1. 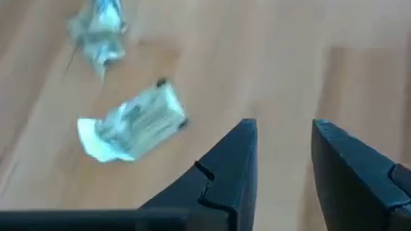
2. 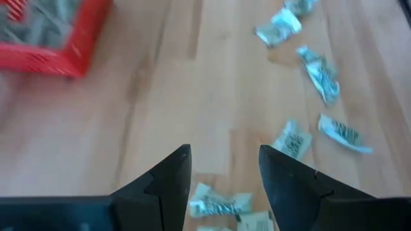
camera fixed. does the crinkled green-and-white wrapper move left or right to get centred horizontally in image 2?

left

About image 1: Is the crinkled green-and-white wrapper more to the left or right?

left

